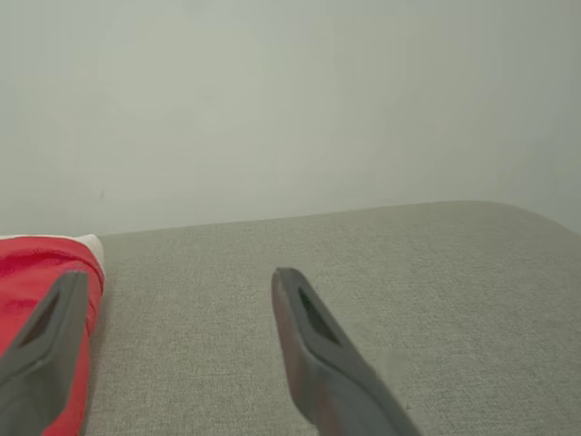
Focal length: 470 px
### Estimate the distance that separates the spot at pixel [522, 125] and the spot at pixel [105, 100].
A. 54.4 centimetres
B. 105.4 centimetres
A. 54.4 centimetres

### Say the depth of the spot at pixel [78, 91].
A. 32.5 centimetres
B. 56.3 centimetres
B. 56.3 centimetres

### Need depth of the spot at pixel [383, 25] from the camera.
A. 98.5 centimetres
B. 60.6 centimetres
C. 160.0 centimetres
B. 60.6 centimetres

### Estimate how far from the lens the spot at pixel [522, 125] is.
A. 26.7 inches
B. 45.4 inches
A. 26.7 inches

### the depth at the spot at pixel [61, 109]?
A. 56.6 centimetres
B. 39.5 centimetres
A. 56.6 centimetres

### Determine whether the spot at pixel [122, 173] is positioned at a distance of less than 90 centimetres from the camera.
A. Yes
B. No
A. Yes

